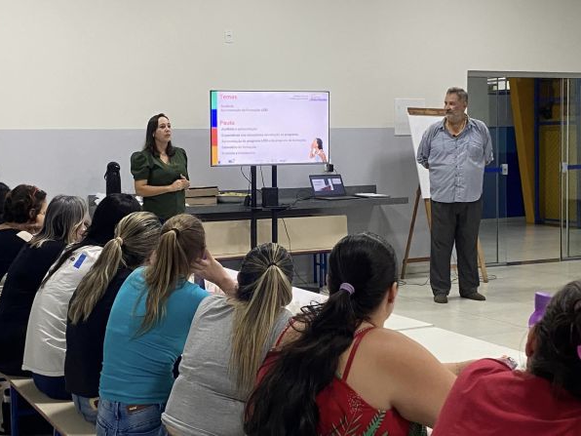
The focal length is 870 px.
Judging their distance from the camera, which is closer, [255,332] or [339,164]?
[255,332]

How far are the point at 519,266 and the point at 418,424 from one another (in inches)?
301

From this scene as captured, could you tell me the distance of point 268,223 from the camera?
7.73 m

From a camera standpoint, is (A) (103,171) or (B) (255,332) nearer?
(B) (255,332)

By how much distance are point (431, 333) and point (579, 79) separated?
727 cm

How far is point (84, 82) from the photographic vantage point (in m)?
7.25

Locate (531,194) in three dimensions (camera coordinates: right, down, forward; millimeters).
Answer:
(3666, -356, 13197)

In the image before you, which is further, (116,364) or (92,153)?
(92,153)

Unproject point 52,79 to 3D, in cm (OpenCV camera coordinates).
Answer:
(-196, -114, 714)

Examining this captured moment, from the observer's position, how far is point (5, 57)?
6.97m

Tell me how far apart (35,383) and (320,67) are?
5151mm

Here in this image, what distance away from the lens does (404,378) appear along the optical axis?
2000 mm

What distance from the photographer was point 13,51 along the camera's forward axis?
6.99 m

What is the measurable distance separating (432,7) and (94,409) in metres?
6.60

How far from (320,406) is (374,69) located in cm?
675

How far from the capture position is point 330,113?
327 inches

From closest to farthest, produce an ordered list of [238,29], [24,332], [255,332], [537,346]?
1. [537,346]
2. [255,332]
3. [24,332]
4. [238,29]

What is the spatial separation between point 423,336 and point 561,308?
1.79 metres

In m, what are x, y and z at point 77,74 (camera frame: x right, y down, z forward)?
(-1.77, -1.19, 7.23)

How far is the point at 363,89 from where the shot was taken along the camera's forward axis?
8446 mm

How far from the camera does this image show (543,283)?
8.31 meters

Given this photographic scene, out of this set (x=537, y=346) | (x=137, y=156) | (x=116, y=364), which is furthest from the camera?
(x=137, y=156)

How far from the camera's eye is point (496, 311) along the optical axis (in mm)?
6985
